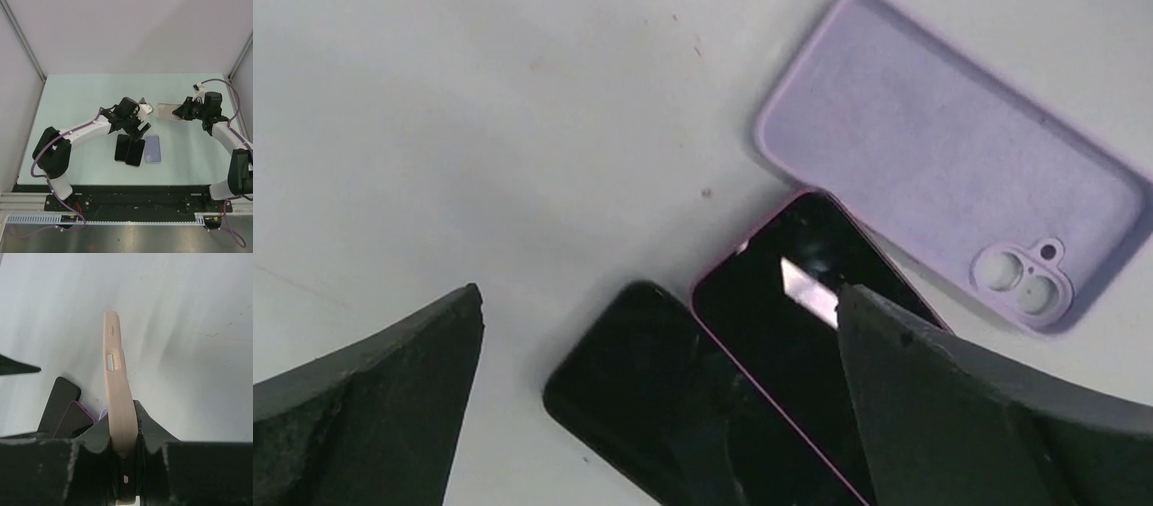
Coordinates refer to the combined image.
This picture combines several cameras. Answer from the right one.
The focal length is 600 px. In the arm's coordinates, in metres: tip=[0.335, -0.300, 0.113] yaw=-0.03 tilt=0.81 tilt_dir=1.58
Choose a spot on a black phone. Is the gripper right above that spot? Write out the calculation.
Black phone: at (691, 455)
Spot straight below the gripper: (672, 252)
Gap right in the picture ≈ 0.008 m
Gap up in the picture ≈ -0.085 m
Picture right, in the arm's axes = (cos(yaw), sin(yaw)) = (cos(-0.03), sin(-0.03)) = (1.000, -0.030)
Picture up, in the arm's axes = (-sin(yaw), cos(yaw)) = (0.030, 1.000)
Move = gap right × picture right + gap up × picture up = 0.008 × (1.000, -0.030) + (-0.085) × (0.030, 1.000) = (0.005, -0.085) m
Goal = tip + move = (0.335, -0.300) + (0.005, -0.085) = (0.340, -0.385) m
Distance to move = √(0.005² + (-0.085)²) = 0.085 m
Lined up (within 0.02 m)? 0.085 ≥ 0.02, so no
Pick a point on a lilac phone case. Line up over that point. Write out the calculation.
Lilac phone case: at (953, 154)
Spot straight below the gripper: (672, 252)
Gap right in the picture ≈ 0.112 m
Gap up in the picture ≈ 0.039 m
Picture right, in the arm's axes = (cos(yaw), sin(yaw)) = (cos(-0.03), sin(-0.03)) = (1.000, -0.030)
Picture up, in the arm's axes = (-sin(yaw), cos(yaw)) = (0.030, 1.000)
Move = gap right × picture right + gap up × picture up = 0.112 × (1.000, -0.030) + 0.039 × (0.030, 1.000) = (0.113, 0.036) m
Goal = tip + move = (0.335, -0.300) + (0.113, 0.036) = (0.448, -0.264) m
Distance to move = √(0.113² + 0.036²) = 0.119 m
Lined up already (within 0.02 m)? 0.119 ≥ 0.02, so no
